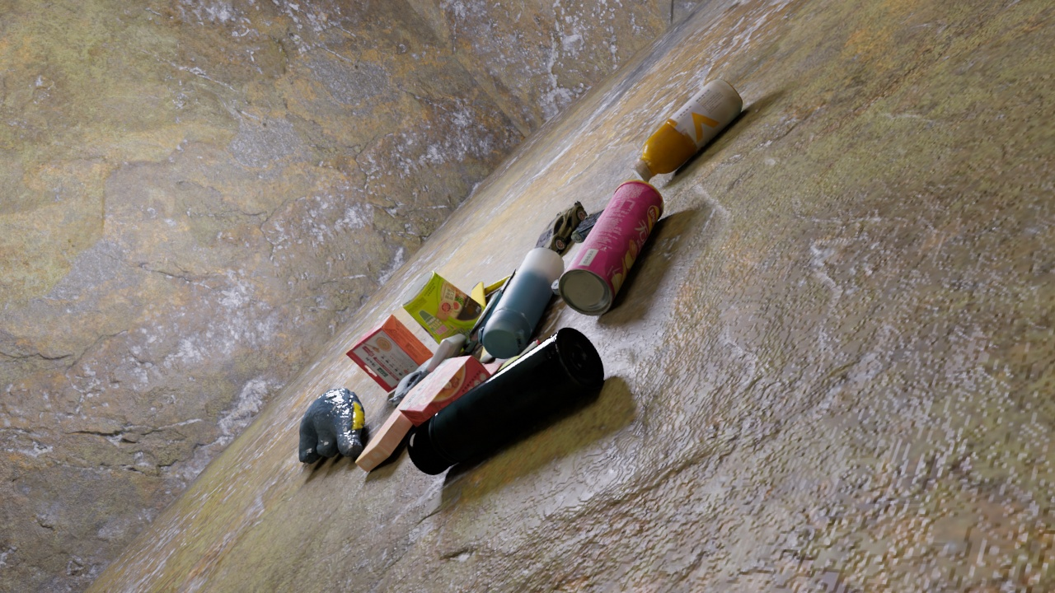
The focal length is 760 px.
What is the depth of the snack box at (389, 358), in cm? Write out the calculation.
Edges: (368, 332), (409, 373)
Real size across the line of sight ≈ 10.7 cm
Apparent size = sqrt((409 - 368)^2 + (373 - 332)^2) = 58 px
Distance = focal length * real size / apparent size = 760 * 10.7 / 58 = 140.2 cm
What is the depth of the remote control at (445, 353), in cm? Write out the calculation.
Edges: (427, 362), (466, 337)
Real size across the line of sight ≈ 7.2 cm
Apparent size = sqrt((466 - 427)^2 + (362 - 337)^2) = 46 px
Distance = focal length * real size / apparent size = 760 * 7.2 / 46 = 119.0 cm
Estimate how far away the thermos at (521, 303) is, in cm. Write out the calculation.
Edges: (550, 248), (495, 358)
Real size across the line of sight ≈ 17.5 cm
Apparent size = sqrt((550 - 495)^2 + (358 - 248)^2) = 123 px
Distance = focal length * real size / apparent size = 760 * 17.5 / 123 = 108.1 cm
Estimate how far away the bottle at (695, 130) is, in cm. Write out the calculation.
Edges: (638, 175), (735, 88)
Real size across the line of sight ≈ 19.8 cm
Apparent size = sqrt((735 - 638)^2 + (175 - 88)^2) = 130 px
Distance = focal length * real size / apparent size = 760 * 19.8 / 130 = 115.8 cm
